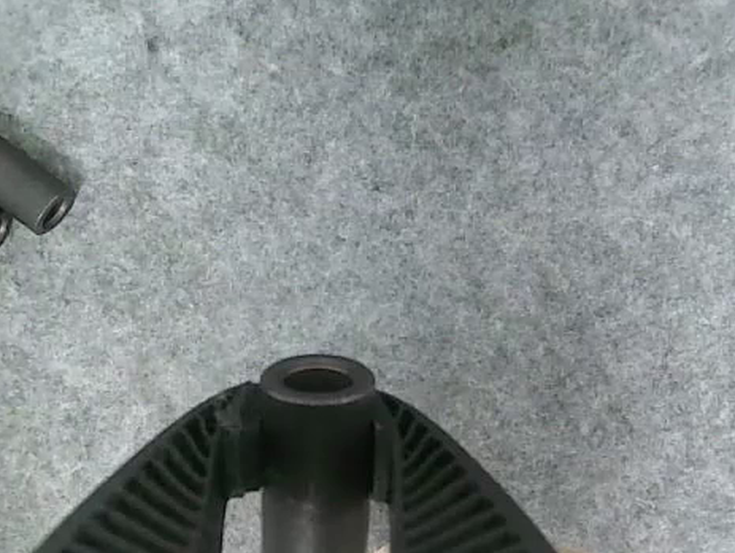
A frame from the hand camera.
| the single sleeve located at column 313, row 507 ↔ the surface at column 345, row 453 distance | 1cm |
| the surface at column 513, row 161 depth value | 23cm |
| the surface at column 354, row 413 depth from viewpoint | 12cm |
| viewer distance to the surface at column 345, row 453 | 12cm |
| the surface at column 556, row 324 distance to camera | 23cm |
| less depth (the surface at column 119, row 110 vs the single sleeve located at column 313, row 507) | The single sleeve located at column 313, row 507 |
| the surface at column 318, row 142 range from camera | 23cm |
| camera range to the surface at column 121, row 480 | 10cm |
